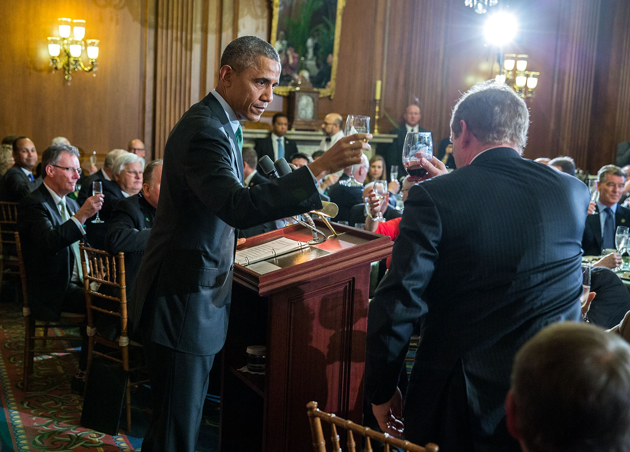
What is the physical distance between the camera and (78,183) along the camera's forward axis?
294 inches

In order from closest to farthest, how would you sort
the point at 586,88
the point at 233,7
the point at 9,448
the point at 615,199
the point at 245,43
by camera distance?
the point at 245,43, the point at 9,448, the point at 615,199, the point at 233,7, the point at 586,88

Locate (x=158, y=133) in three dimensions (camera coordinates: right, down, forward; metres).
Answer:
(-2.13, -1.25, 8.73)

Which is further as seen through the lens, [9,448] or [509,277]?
[9,448]

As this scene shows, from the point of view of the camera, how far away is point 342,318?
2.44 meters

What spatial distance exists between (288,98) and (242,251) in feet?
24.1

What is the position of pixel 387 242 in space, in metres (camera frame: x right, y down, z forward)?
(0.27, 0.06, 2.41)

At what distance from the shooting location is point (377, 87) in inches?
392

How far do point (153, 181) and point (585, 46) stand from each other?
371 inches

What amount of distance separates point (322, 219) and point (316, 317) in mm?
501

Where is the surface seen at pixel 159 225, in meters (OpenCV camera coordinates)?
(-0.51, 0.00, 2.11)

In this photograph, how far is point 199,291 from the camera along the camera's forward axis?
207cm

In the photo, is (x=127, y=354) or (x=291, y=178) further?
(x=127, y=354)

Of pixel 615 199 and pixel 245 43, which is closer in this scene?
pixel 245 43

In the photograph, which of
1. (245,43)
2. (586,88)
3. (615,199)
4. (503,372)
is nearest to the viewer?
(503,372)

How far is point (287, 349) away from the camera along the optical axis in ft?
7.66

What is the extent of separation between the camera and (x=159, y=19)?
28.0 ft

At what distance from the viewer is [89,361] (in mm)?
3664

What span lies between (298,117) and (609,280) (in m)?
6.75

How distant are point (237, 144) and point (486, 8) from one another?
29.6ft

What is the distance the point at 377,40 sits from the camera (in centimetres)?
1005

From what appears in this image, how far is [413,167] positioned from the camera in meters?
2.13

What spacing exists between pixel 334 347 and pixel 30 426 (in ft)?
6.40
